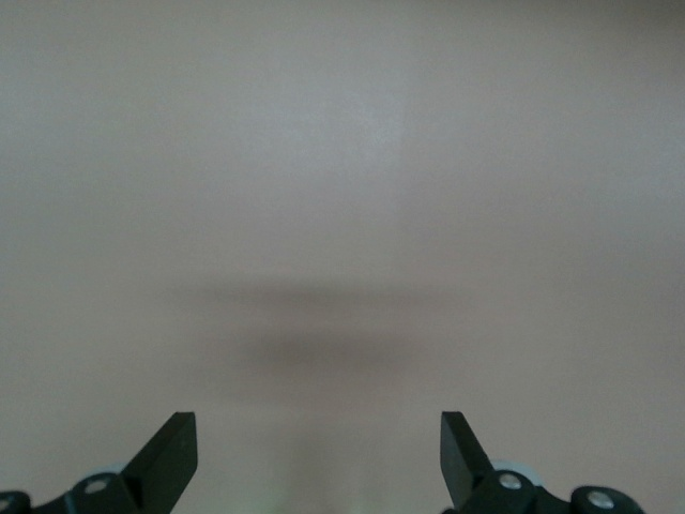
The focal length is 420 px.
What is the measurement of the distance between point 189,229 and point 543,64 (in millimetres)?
535

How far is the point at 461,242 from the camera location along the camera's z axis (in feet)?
1.961

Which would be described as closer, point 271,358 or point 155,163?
point 155,163

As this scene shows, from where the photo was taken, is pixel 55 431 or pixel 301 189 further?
pixel 55 431

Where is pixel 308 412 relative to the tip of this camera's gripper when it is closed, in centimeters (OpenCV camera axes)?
(-4.7, 17.1, 47.4)

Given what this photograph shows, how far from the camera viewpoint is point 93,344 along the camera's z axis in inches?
23.94

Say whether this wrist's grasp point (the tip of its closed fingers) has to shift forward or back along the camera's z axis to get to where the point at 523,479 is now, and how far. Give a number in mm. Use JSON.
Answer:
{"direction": "back", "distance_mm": 58}

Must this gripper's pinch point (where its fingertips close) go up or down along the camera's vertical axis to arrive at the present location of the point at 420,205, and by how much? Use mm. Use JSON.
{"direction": "up", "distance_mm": 142}

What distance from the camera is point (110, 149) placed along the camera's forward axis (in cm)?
56.0

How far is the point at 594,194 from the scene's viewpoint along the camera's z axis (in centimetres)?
59.1

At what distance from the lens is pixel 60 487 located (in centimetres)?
64.8

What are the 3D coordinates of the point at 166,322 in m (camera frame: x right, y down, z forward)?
(-0.263, 0.090, 0.606)

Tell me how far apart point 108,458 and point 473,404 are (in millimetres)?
576

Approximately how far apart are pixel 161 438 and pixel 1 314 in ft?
2.115

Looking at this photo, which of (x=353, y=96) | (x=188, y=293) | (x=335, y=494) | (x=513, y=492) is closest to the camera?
(x=513, y=492)

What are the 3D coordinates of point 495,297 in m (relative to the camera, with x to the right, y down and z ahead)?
(0.221, 0.053, 0.614)

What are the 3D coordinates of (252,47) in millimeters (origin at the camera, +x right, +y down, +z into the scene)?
(-123, -281, 542)

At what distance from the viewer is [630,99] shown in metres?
0.568

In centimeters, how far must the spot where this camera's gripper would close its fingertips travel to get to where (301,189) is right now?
44.7

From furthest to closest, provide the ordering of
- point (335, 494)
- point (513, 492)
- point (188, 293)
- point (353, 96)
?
point (335, 494)
point (188, 293)
point (353, 96)
point (513, 492)

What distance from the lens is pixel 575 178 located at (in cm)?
58.6

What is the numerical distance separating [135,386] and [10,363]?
0.184m

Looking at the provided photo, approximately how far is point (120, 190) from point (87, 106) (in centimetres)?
11.5

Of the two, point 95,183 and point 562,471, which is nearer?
point 95,183

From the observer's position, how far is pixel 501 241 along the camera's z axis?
0.599 metres

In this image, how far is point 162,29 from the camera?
53.4 centimetres

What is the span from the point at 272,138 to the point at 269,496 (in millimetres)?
554
